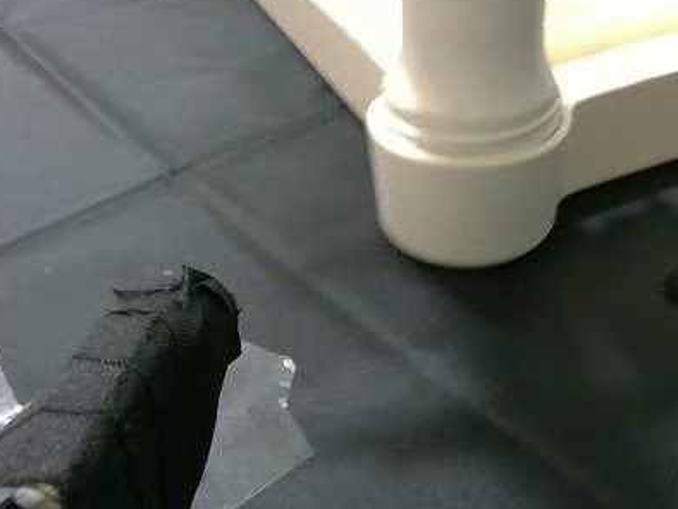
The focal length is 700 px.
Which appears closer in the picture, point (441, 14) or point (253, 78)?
point (441, 14)

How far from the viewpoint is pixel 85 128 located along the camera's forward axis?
0.870 feet

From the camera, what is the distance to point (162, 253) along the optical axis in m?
0.202

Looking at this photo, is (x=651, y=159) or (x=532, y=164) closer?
(x=532, y=164)

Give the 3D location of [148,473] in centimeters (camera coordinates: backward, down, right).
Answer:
(-7.4, 2.2, -1.9)

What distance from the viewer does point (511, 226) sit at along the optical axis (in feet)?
0.571

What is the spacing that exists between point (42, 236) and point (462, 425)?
138 millimetres

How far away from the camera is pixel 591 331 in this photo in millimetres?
163

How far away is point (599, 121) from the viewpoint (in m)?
0.173

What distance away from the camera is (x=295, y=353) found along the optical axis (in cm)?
16.7

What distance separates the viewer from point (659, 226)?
0.189m

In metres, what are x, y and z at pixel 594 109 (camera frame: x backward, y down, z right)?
(-0.168, -0.036, 0.062)

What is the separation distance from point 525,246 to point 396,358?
4.7 cm

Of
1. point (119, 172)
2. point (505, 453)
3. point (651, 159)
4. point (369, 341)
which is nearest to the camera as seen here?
point (505, 453)

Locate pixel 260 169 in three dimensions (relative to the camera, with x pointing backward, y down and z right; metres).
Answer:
(-0.230, -0.027, -0.025)

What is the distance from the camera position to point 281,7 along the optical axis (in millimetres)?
302

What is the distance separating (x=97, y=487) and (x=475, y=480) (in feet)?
0.292

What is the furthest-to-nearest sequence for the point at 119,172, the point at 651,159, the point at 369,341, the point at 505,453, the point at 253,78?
1. the point at 253,78
2. the point at 119,172
3. the point at 651,159
4. the point at 369,341
5. the point at 505,453

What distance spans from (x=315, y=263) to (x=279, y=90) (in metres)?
0.107

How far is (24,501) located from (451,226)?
0.129 meters

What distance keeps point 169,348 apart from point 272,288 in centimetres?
10.5

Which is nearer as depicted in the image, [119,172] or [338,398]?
[338,398]

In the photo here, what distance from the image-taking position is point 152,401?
0.244 ft
